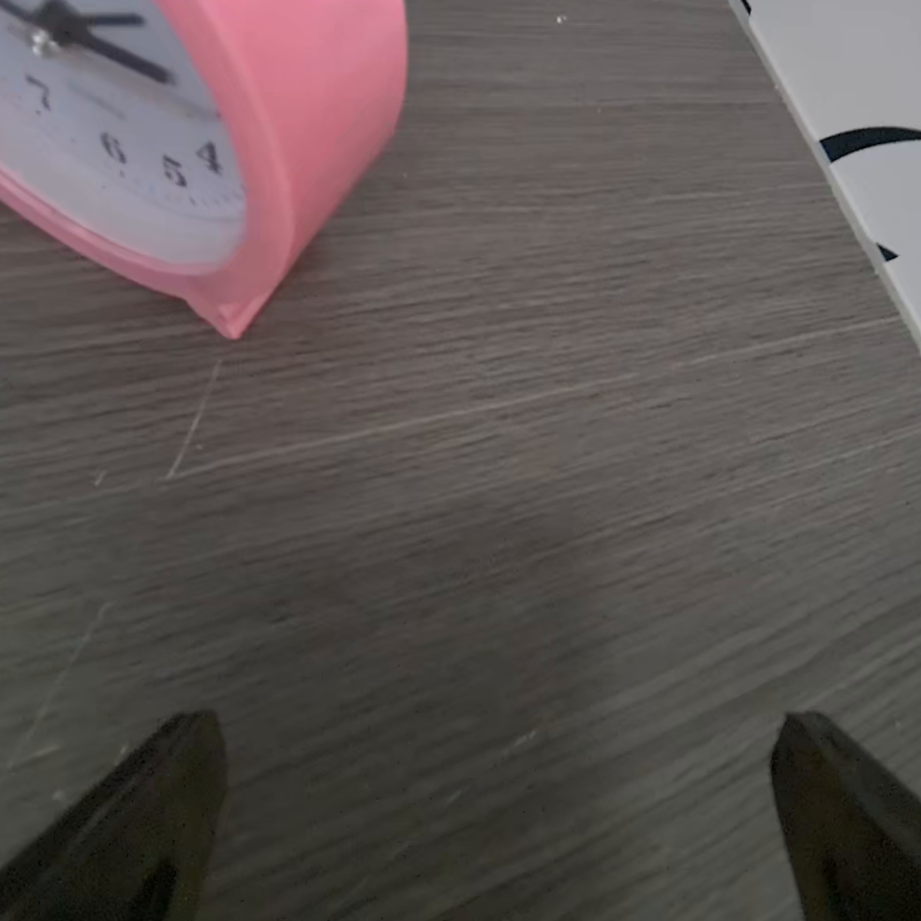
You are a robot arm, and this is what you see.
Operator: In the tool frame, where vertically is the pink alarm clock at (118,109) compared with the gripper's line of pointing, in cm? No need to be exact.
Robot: 8 cm up
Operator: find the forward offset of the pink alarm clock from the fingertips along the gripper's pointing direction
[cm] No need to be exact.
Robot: 6 cm
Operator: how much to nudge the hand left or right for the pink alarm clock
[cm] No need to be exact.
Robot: 7 cm left
